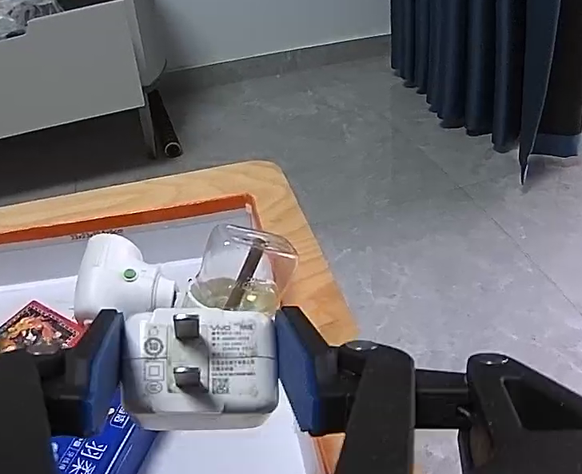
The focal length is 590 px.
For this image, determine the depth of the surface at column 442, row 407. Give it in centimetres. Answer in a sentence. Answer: The estimated depth of the surface at column 442, row 407 from the camera is 9.3cm.
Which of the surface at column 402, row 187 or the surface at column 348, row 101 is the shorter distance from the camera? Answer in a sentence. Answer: Of the surface at column 402, row 187 and the surface at column 348, row 101, the one in front from the camera's view is the surface at column 402, row 187.
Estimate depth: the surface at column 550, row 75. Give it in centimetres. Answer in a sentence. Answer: The distance between the lens and the surface at column 550, row 75 is 105.2cm.
